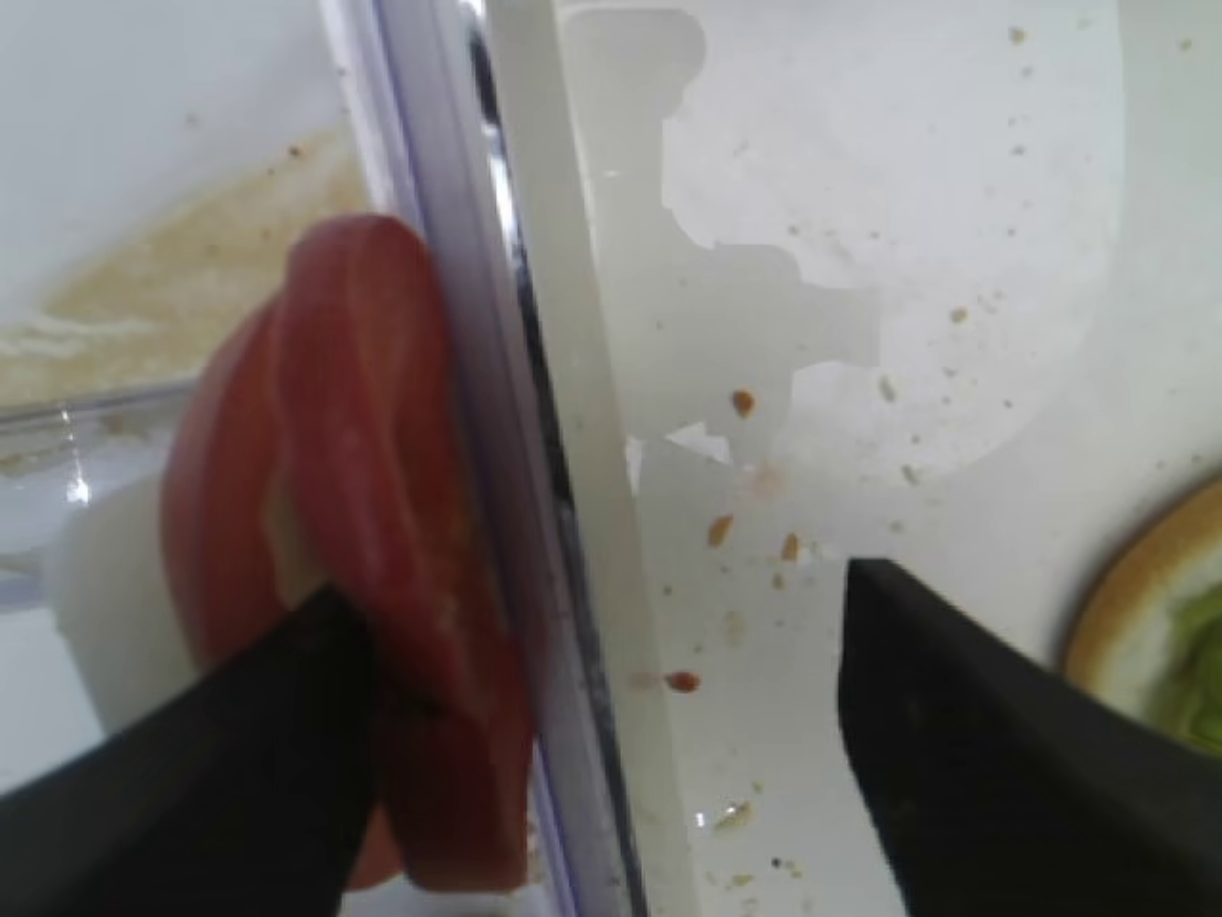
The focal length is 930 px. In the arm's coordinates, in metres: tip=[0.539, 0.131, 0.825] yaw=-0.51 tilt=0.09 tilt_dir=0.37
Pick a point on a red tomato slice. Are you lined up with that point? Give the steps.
Red tomato slice: pixel (375, 463)
Where the gripper would land: (603, 507)
Offset right in the picture ≈ -0.027 m
Offset up in the picture ≈ 0.031 m
Picture right, in the arm's axes = (cos(yaw), sin(yaw)) = (cos(-0.51), sin(-0.51)) = (0.873, -0.488)
Picture up, in the arm's axes = (-sin(yaw), cos(yaw)) = (0.488, 0.873)
Move = offset right * picture right + offset up * picture up = -0.027 * (0.873, -0.488) + 0.031 * (0.488, 0.873) = (-0.008, 0.040) m
New position = tip + move = (0.539, 0.131) + (-0.008, 0.040) = (0.531, 0.171) m
Length of the move = sqrt((-0.008)^2 + 0.040^2) = 0.041 m
Lined up (within 0.02 m)? 0.041 >= 0.02, so no
